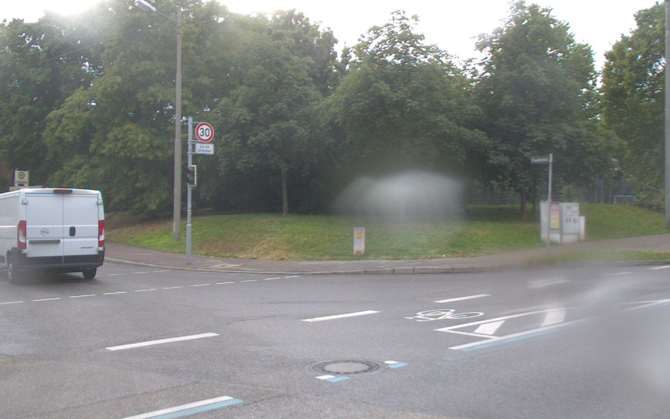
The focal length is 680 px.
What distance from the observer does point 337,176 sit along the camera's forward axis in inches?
1507

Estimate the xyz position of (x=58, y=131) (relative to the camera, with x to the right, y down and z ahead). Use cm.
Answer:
(-1402, -380, 3478)

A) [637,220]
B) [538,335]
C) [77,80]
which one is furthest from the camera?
[77,80]

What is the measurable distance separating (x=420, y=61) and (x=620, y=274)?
1341cm

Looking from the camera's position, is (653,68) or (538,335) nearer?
(538,335)

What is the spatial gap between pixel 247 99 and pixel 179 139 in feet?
11.6

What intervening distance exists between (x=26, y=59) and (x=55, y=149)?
20.2 ft

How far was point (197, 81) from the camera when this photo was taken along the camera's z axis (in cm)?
3492

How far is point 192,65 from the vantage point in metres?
36.2

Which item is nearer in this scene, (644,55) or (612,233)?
(612,233)

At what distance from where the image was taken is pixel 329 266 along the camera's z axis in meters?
19.8

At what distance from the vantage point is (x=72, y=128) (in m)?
33.9

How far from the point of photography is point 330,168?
33.2 m

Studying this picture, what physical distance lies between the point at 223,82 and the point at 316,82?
5314 millimetres

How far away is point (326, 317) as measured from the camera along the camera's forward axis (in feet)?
34.2

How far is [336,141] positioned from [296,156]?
6.79 ft

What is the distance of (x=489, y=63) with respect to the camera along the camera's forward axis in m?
30.2

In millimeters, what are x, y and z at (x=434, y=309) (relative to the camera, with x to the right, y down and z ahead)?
(1611, 1548, 11046)

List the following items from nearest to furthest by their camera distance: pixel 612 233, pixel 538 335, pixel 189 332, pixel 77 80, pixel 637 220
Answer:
pixel 538 335, pixel 189 332, pixel 612 233, pixel 637 220, pixel 77 80

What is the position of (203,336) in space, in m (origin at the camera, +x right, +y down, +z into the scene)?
(-1.68, 1.56, 8.76)

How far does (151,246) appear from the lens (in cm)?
2957

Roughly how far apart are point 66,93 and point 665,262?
112 feet

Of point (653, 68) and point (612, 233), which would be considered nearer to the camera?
point (612, 233)
